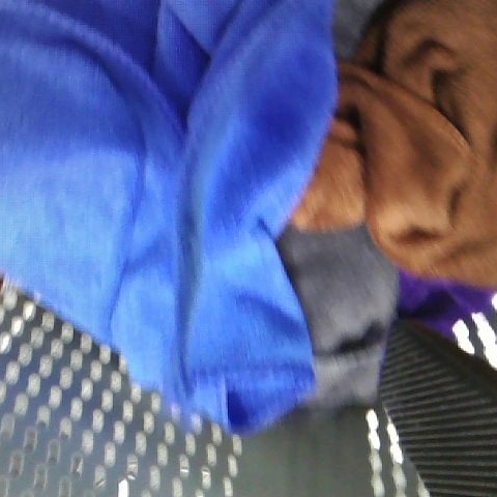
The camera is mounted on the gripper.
Looking at this frame, how far are the fingertips from the royal-blue towel at pixel (133, 176), in inches?
Answer:
3.1
How far must the jaws travel forward to reach the level of the grey perforated basket at pixel (60, 415), in inches?
Answer:
2.8
If I'm looking through this camera, how far away is the brown cloth at pixel (432, 136), in inches?
Answer:
6.9
If I wanted my jaws lined up with the grey perforated basket at pixel (60, 415), how far would I slide sideways, in inches? Use signs: + is left.
Answer:
1.9
alignment move for the brown cloth at pixel (432, 136), in inches? Count left and down as positive.
Answer:
-3.4, -1.5
Operator check: the grey cloth at pixel (344, 300) left or right of TCP?
Answer:
right
how far till the fingertips are even with the grey cloth at pixel (344, 300)
Report lengths in inches.
Answer:
2.7
